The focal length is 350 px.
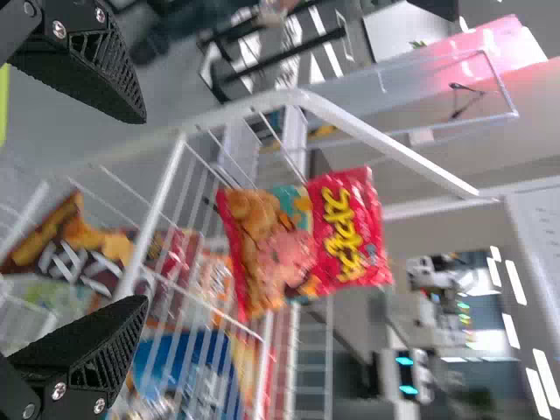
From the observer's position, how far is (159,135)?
0.42 m

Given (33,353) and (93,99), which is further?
(93,99)

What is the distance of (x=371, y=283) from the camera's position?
48.4 centimetres

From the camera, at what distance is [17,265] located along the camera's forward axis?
1.621ft

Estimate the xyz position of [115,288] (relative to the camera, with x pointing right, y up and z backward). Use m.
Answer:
(-0.236, -0.113, -0.479)

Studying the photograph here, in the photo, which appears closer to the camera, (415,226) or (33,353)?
(33,353)

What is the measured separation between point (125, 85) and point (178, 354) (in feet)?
1.32

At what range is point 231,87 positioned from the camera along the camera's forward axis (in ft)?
7.54

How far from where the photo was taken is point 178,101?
73.58 inches

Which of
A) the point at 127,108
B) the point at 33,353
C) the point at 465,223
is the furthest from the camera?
the point at 465,223

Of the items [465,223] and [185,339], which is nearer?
[185,339]

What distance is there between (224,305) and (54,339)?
1.557 feet

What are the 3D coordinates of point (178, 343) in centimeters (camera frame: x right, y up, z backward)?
(-14.4, -18.4, -46.6)

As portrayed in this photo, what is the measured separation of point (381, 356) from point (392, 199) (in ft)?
7.73

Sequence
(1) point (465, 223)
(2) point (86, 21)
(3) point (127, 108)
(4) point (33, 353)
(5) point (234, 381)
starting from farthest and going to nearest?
1. (1) point (465, 223)
2. (5) point (234, 381)
3. (3) point (127, 108)
4. (2) point (86, 21)
5. (4) point (33, 353)

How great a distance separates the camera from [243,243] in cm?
44.2

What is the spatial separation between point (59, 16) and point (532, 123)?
203.2 centimetres

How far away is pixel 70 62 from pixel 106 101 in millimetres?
28

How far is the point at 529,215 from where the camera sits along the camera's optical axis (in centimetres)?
42.2

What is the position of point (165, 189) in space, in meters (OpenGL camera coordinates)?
(-0.125, 0.020, -0.366)

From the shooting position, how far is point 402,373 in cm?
348.7

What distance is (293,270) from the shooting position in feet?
1.46

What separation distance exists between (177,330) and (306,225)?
22.7 centimetres
